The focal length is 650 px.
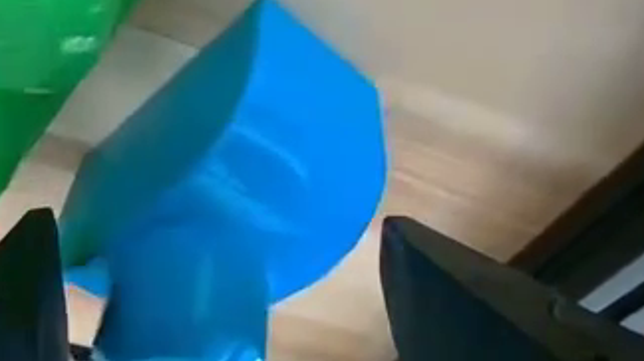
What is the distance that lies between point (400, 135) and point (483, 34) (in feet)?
0.092

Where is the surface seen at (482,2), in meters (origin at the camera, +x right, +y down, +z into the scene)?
(0.027, -0.031, 0.115)

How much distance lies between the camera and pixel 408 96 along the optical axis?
131 mm

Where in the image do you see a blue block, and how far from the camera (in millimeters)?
(223, 221), 98 millimeters

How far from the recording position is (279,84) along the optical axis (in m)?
0.098

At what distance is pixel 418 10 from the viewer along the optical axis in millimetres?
116

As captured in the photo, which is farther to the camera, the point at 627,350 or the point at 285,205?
the point at 285,205

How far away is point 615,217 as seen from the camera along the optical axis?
145mm

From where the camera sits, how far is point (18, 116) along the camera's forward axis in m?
0.089

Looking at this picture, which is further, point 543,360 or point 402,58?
point 402,58

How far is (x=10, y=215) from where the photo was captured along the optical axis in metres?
0.157

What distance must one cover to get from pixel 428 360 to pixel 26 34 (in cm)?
6.9

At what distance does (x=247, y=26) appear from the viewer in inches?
4.20

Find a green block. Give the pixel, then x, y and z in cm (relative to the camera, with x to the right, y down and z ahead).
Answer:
[6, 10], at (-3.7, -2.0, 7.0)

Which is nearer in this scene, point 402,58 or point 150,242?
point 150,242

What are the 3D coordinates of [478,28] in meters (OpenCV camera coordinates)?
(0.027, -0.027, 0.119)

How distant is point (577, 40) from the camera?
0.121m

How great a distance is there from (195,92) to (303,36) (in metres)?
0.021
